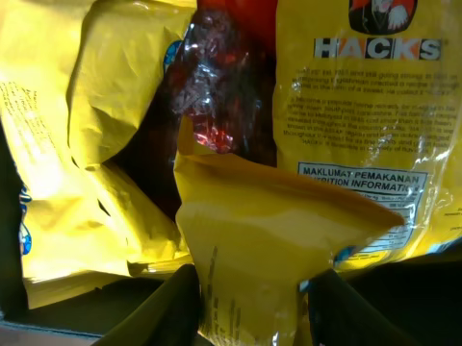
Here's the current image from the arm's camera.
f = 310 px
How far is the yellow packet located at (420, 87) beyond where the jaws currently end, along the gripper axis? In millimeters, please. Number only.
19
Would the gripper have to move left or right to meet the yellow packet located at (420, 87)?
right
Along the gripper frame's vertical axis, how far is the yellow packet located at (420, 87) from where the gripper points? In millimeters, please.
up 56
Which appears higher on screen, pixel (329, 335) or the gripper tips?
the gripper tips
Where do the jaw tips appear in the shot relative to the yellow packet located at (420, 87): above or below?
below
